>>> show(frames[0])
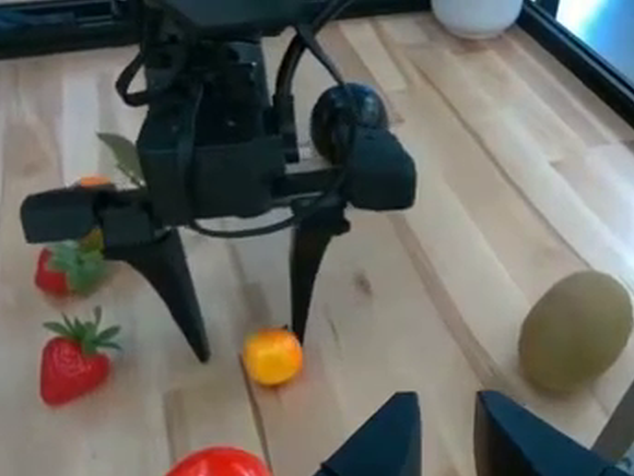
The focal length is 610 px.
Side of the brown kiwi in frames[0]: right.
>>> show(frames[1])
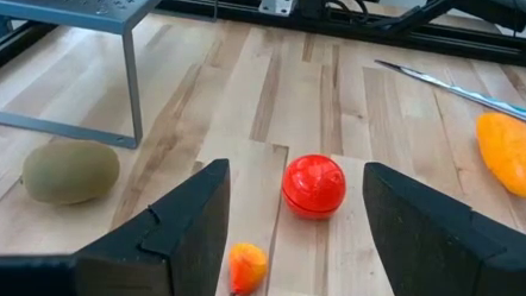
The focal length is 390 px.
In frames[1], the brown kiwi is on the left.
